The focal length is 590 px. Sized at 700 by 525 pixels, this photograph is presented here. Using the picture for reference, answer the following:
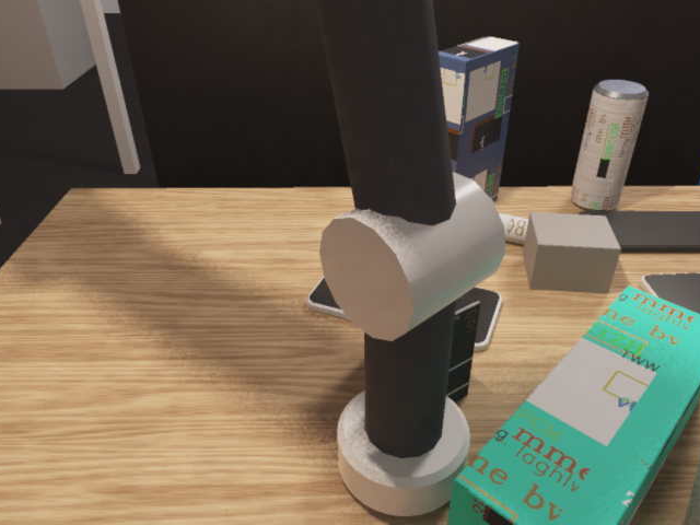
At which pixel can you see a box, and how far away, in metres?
(479, 106), 0.565 metres

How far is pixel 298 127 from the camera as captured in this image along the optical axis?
38.66 inches

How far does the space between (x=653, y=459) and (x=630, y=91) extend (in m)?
0.409

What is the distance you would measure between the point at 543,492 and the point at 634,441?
0.065 metres

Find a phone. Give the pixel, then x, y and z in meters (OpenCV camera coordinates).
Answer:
(673, 232), at (0.334, -0.031, 0.592)

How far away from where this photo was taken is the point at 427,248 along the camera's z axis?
0.254 m

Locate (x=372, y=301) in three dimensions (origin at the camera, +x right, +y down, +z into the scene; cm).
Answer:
(1.1, 1.8, 27.1)

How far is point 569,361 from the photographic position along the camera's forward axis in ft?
1.175

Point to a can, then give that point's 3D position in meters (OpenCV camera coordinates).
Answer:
(608, 143), at (0.269, -0.123, 0.598)

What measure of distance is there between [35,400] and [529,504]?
349 millimetres

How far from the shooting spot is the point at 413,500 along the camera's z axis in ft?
1.102

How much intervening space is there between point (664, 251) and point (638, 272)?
0.050m

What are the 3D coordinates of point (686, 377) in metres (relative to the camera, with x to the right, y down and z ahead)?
(0.202, 0.069, 0.344)

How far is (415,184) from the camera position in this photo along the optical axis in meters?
0.251

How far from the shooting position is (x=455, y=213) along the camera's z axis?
0.268 m

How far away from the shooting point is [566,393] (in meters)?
0.337

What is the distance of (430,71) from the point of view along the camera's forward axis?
23.9 cm
